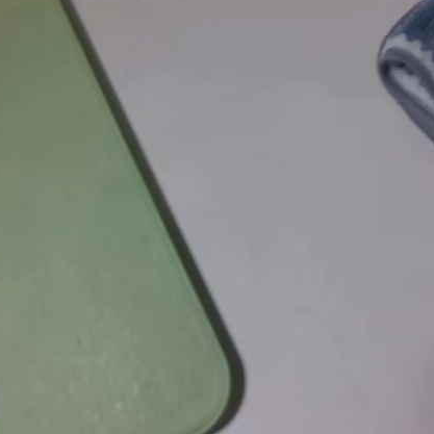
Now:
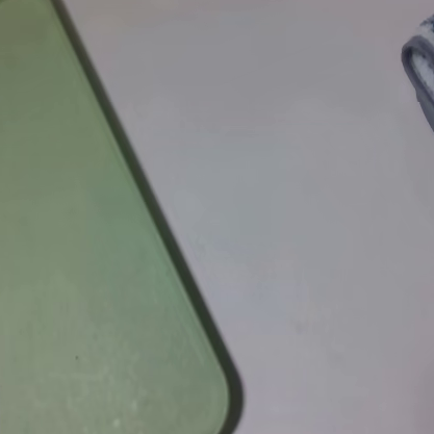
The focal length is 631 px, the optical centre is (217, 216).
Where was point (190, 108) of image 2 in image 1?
[192, 92]
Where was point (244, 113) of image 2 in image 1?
[246, 97]
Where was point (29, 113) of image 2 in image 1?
[30, 97]
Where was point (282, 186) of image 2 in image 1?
[284, 170]
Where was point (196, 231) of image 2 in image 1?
[198, 215]
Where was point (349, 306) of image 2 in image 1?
[351, 290]
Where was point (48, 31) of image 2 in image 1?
[48, 13]
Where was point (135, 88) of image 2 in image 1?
[137, 72]
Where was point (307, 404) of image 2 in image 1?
[309, 387]
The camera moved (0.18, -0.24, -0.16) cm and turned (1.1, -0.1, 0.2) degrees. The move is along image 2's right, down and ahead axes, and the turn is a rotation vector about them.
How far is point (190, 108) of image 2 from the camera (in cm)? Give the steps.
Match in image 1: (192, 92)
Lens distortion: small
With the camera's turn undone = (192, 92) rotated by (-1.1, 0.1, -0.2) degrees = (193, 105)
Parallax in x = 193 - 190 = 3 px, too small to triangulate
Depth by eye ≈ 43.9 cm
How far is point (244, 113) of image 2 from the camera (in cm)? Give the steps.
Match in image 1: (246, 97)
Lens distortion: small
With the camera's turn undone = (246, 97) rotated by (-1.1, 0.1, -0.2) degrees = (247, 109)
Parallax in y = 109 - 113 = -4 px, too small to triangulate
Depth by eye ≈ 42.9 cm
